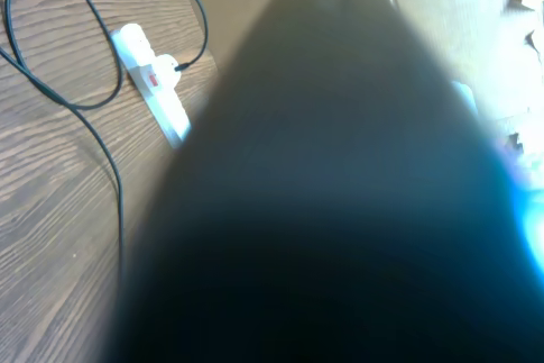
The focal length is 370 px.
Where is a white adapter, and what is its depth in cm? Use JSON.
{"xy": [155, 75], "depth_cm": 53.9}
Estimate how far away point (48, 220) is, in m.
0.367
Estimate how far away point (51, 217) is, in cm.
37.0
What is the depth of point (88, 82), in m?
0.468
